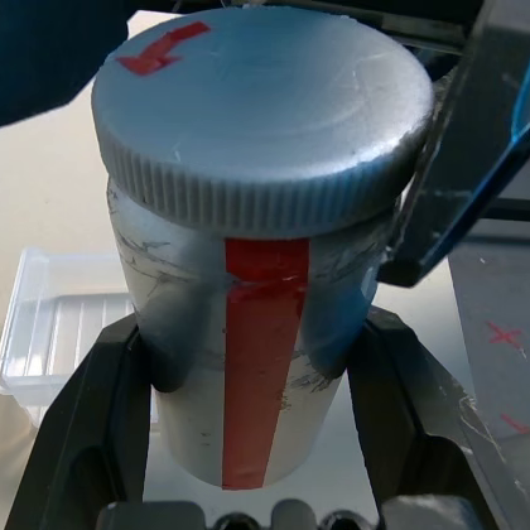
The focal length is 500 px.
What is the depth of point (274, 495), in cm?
22.6
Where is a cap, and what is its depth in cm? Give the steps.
Pixel: (259, 123)
Edges: (95, 123), (428, 123)
Size in the image = 428 - 95 = 333 px
True size ≈ 4.6 cm
Distance from the camera = focal length × true size / size in the image = 500 × 4.6 / 333 = 6.9 cm
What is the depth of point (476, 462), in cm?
7.3
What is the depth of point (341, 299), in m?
0.083
